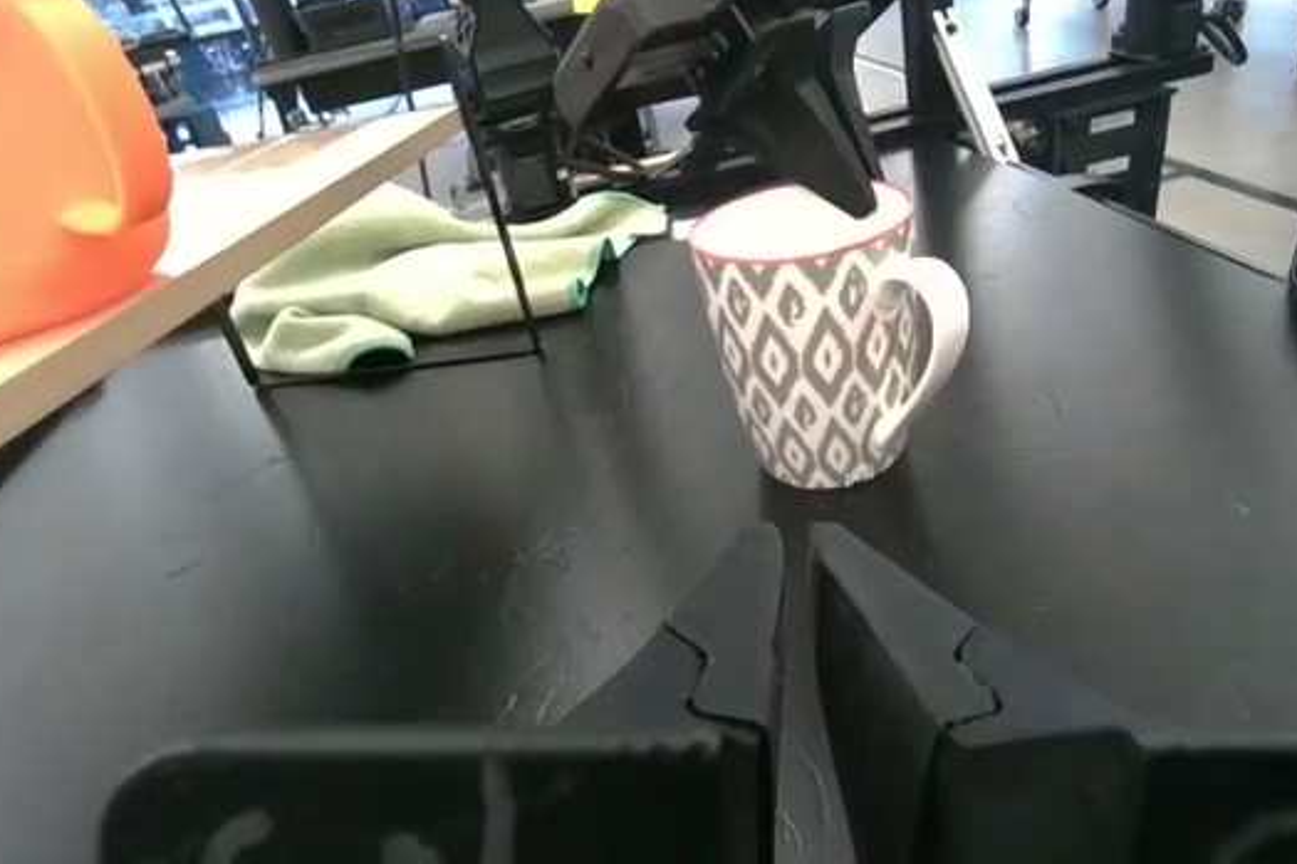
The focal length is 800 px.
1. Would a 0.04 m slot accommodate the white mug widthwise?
no
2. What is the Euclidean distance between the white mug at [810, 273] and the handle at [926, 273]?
around 0.042 m
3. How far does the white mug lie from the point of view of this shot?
around 0.267 m
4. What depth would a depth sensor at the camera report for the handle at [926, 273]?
around 0.275 m
